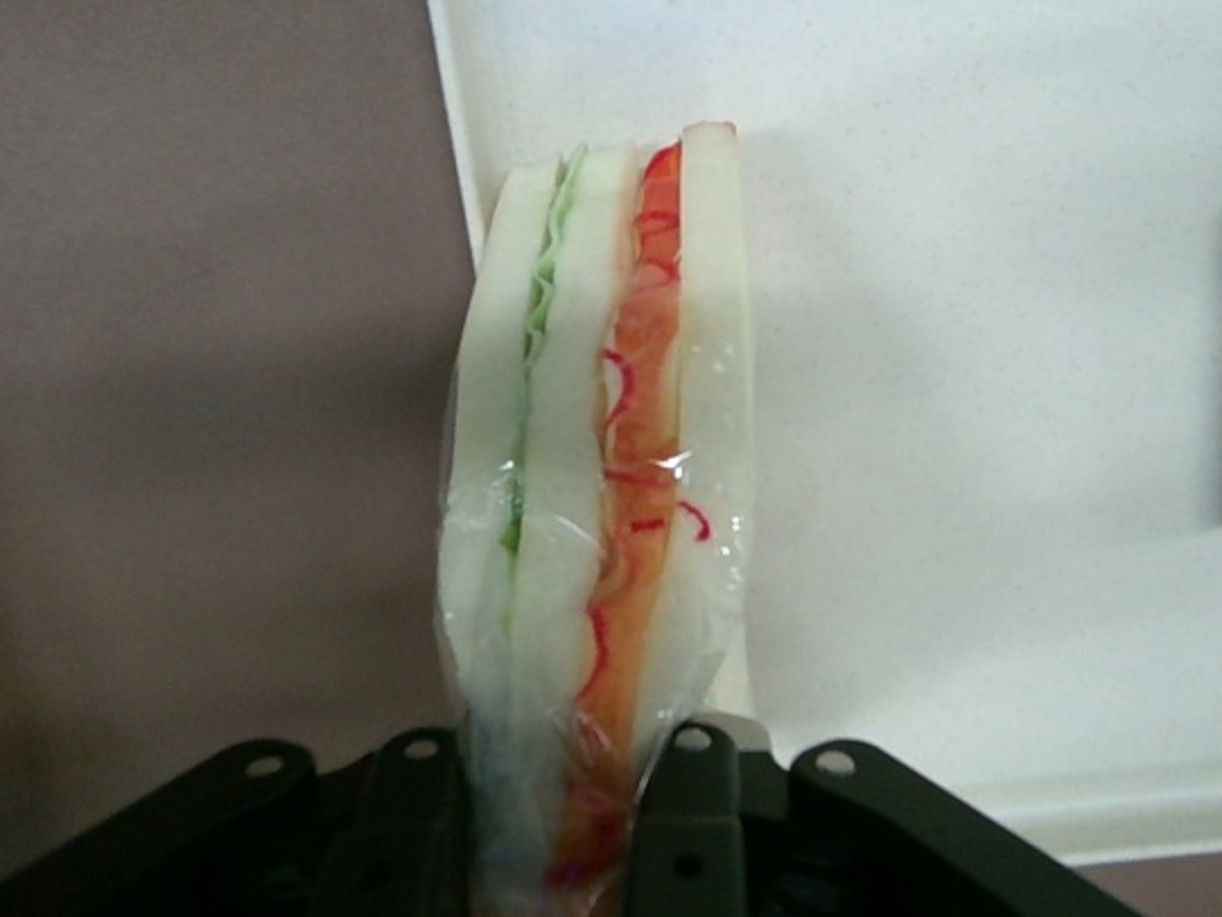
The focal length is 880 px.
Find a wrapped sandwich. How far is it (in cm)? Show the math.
Location: (611, 491)
Edges: (441, 519), (751, 519)
Span in the image = 751 − 441 = 310 px
Real span ≈ 4.4 cm
Distance = focal length × real span ÷ span in the image = 880 × 4.4 ÷ 310 = 12.5 cm
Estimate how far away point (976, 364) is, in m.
0.201
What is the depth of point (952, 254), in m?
0.195
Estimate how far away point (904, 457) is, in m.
0.207
